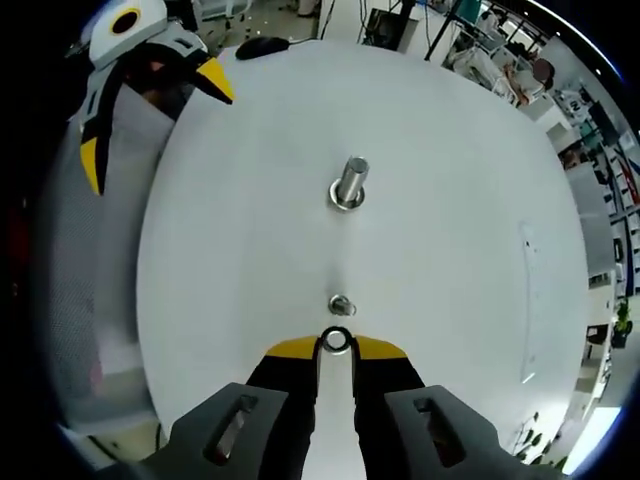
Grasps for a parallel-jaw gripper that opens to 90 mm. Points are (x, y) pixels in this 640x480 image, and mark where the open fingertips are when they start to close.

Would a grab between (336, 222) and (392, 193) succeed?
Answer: No

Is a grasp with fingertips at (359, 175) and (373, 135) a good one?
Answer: No

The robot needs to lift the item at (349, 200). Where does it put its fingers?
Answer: [[328, 176], [370, 195]]

